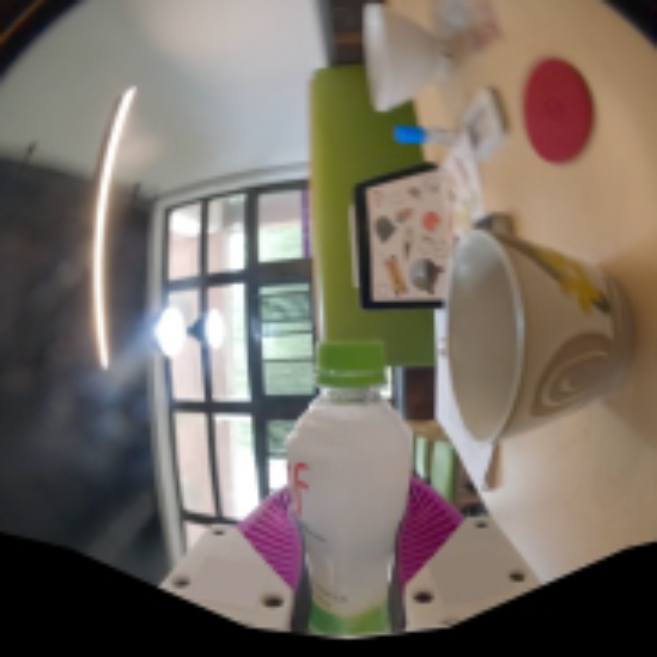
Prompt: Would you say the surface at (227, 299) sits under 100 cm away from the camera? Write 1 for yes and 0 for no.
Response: 0

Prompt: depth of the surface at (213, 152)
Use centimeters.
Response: I'd say 225.1 cm.

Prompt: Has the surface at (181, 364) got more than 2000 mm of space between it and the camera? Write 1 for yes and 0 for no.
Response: 1

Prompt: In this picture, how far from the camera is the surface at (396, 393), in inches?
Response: The surface at (396, 393) sits about 114.0 in away.

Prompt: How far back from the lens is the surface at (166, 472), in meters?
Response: Roughly 2.926 m.

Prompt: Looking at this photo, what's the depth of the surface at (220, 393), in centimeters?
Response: Around 316.2 cm.

